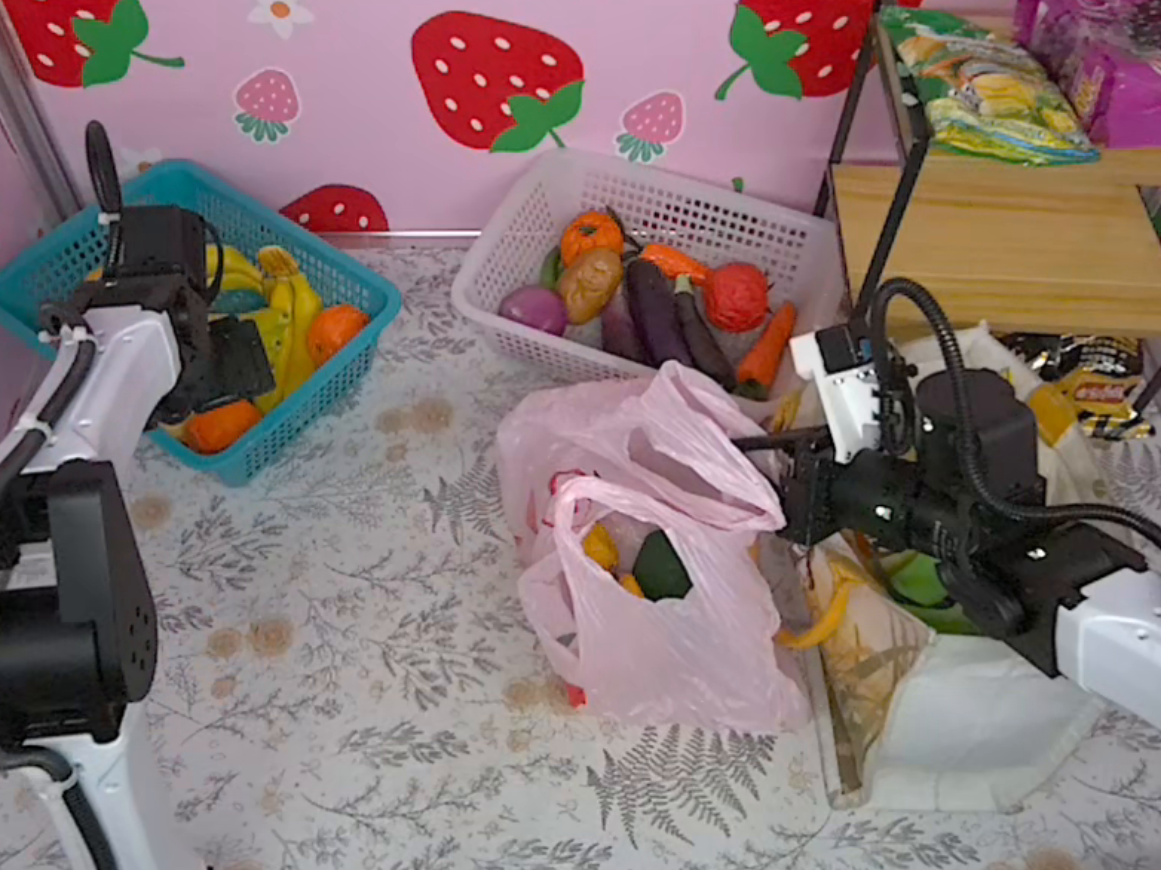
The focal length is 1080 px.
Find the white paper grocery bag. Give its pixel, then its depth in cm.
(979, 725), 76.2 cm
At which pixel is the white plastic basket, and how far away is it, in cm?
(526, 205), 117.2 cm
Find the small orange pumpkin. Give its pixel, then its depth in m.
(588, 232), 1.177 m
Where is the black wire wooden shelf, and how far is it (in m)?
(919, 233), 0.864 m
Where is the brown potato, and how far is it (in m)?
(591, 278), 1.116 m
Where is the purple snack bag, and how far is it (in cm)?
(1152, 54), 79.6 cm
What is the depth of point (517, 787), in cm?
85.9
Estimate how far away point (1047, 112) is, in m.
0.811
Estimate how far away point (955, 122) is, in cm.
77.6
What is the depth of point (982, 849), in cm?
83.0
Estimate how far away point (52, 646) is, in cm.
52.0
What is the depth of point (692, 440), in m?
0.731
